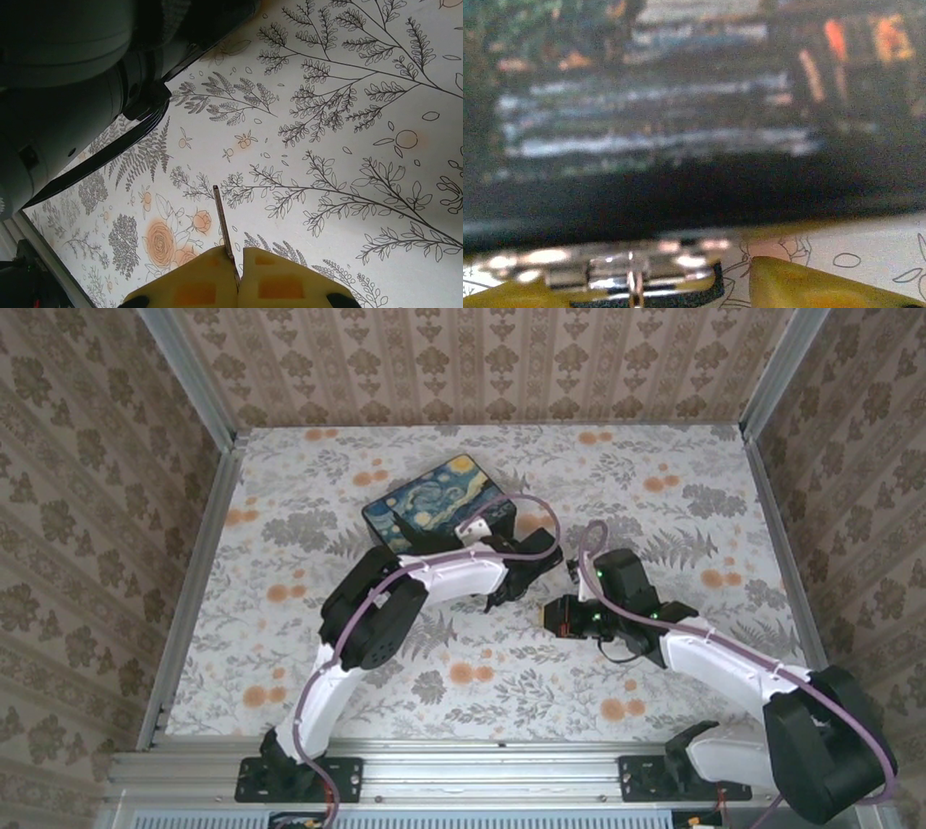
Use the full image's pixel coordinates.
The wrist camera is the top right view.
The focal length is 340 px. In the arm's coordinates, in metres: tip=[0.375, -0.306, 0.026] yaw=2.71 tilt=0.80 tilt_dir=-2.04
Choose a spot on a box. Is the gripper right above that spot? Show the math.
Box: pixel (645, 112)
Where the gripper would land: (673, 272)
Offset right in the picture ≈ -0.005 m
Offset up in the picture ≈ 0.021 m
Picture right, in the arm's axes = (cos(yaw), sin(yaw)) = (cos(2.71), sin(2.71)) = (-0.908, 0.418)
Picture up, in the arm's axes = (-sin(yaw), cos(yaw)) = (-0.418, -0.908)
Move = offset right × picture right + offset up × picture up = -0.005 × (-0.908, 0.418) + 0.021 × (-0.418, -0.908) = (-0.004, -0.021) m
New position = tip + move = (0.375, -0.306) + (-0.004, -0.021) = (0.371, -0.327) m
Length of the move = √((-0.004)² + (-0.021)²) = 0.021 m
Lined up (within 0.02 m)? 0.021 ≥ 0.02, so no
